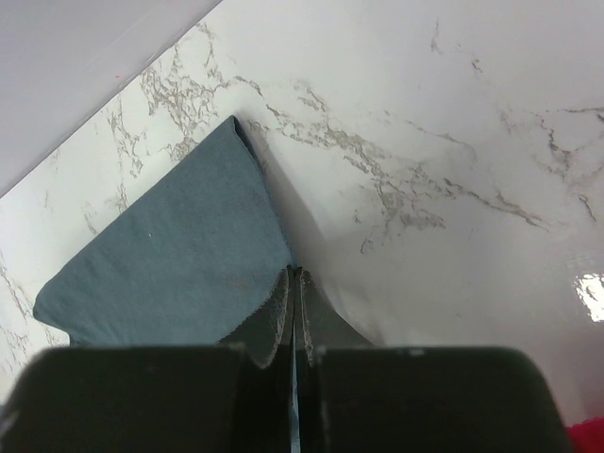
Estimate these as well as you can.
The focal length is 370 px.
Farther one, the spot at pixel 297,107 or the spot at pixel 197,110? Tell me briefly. The spot at pixel 197,110.
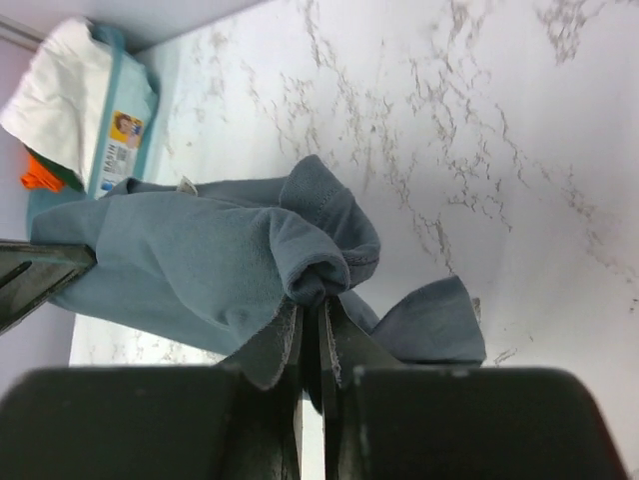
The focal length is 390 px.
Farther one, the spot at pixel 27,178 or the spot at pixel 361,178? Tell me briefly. The spot at pixel 27,178.
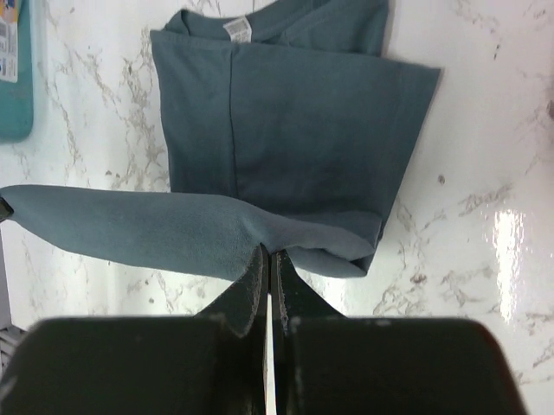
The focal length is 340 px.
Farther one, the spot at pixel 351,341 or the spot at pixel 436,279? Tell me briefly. The spot at pixel 436,279.
